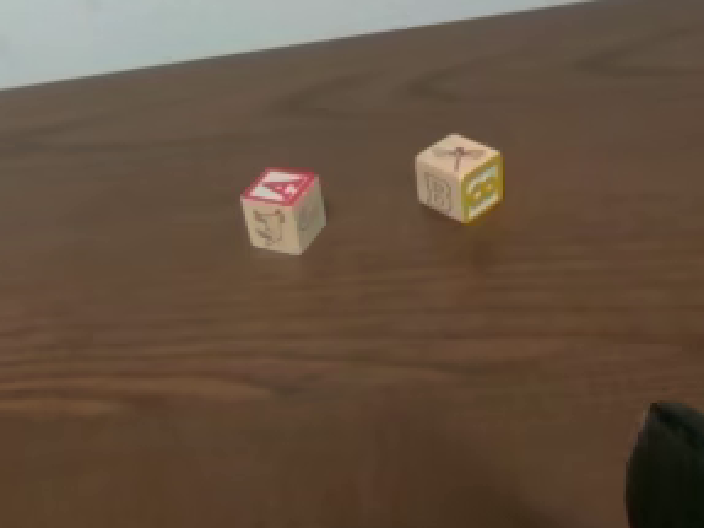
In the real world, how wide is the cube at [283, 209] in cm?
Answer: 4.1 centimeters
Where along the depth axis is the cube at [283, 209], counting from the camera in cm?
Answer: 38.2 centimeters
